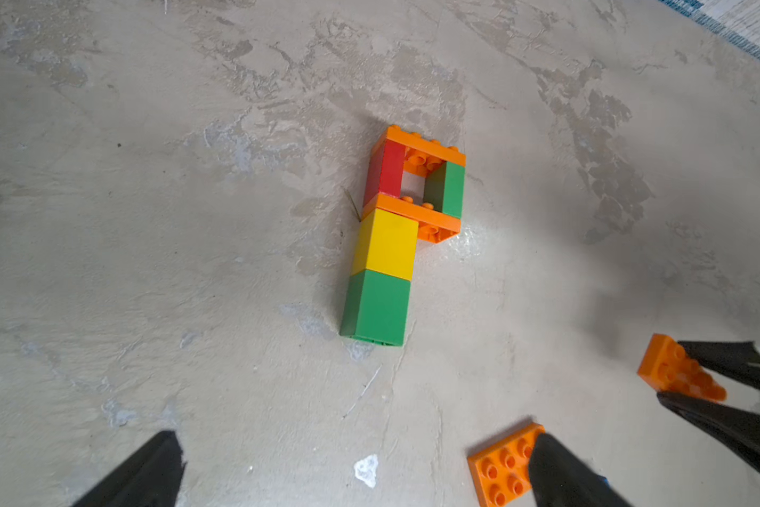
Query: Determine the left-right offset of the green brick @ (x=376, y=293) from the fingertips. [m]
Result: right 0.011 metres
Query: Am I, at my fingertips, closer than 0.095 metres to the orange brick @ (x=497, y=466)?
Result: no
Query: For alignment with the yellow brick @ (x=387, y=238), is a left correction of the hand required?
Result: no
Query: How far is it, along the gripper's heading, from the fingertips to the green brick @ (x=376, y=293) in m?
Result: 0.122 metres
Query: How far away along the pointing direction is the yellow brick @ (x=387, y=238) from the gripper fingertips in m?
Result: 0.145 metres
